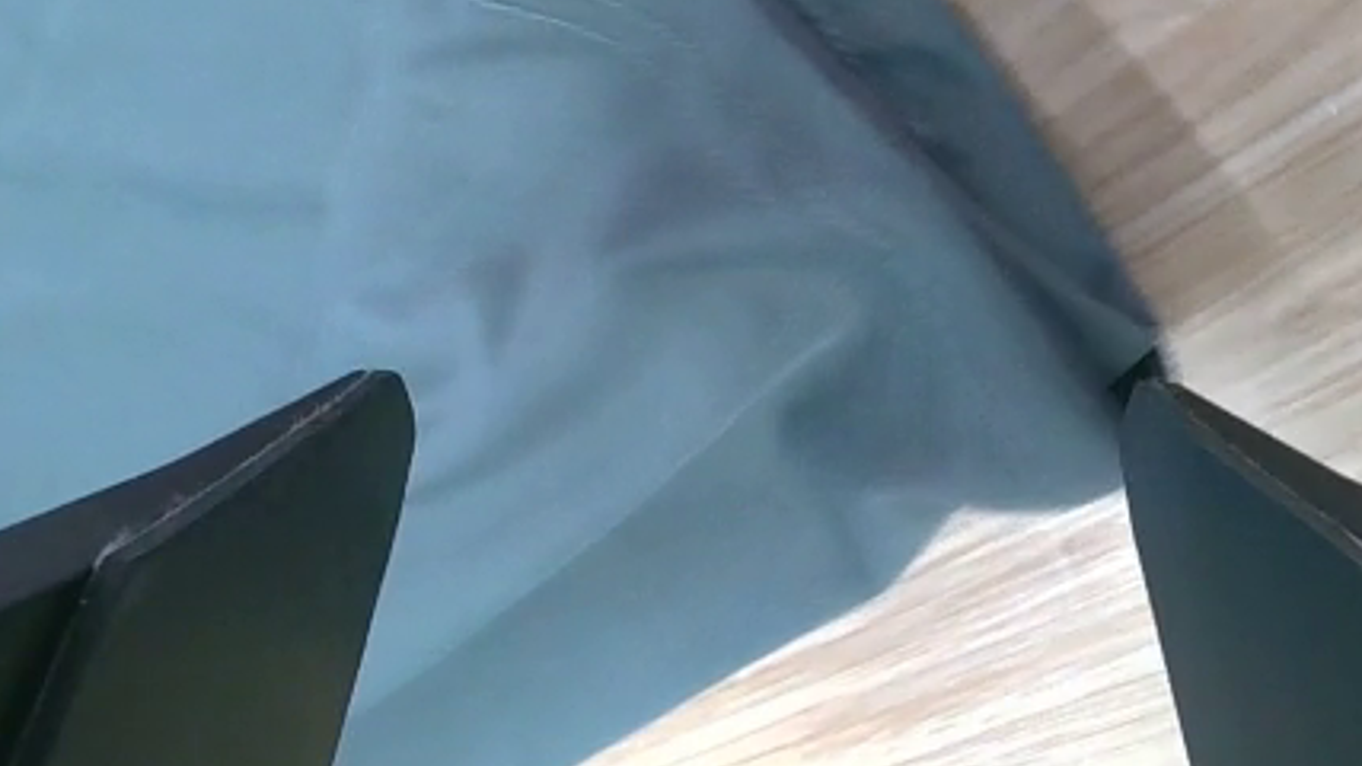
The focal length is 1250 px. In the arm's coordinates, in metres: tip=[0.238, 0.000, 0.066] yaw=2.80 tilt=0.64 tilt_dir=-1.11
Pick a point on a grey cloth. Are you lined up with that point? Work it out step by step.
Grey cloth: at (189, 81)
Spot straight below the gripper: (917, 241)
Gap right in the image ≈ -0.158 m
Gap up in the image ≈ 0.001 m
Image right, in the arm's axes = (cos(yaw), sin(yaw)) = (cos(2.80), sin(2.80)) = (-0.942, 0.335)
Image up, in the arm's axes = (-sin(yaw), cos(yaw)) = (-0.335, -0.942)
Move = gap right × image right + gap up × image up = -0.158 × (-0.942, 0.335) + 0.001 × (-0.335, -0.942) = (0.149, -0.054) m
Target = tip + move = (0.238, 0.000) + (0.149, -0.054) = (0.387, -0.054) m
Length of the move = √(0.149² + (-0.054)²) = 0.158 m
Lined up (within 0.02 m)? 0.158 ≥ 0.02, so no
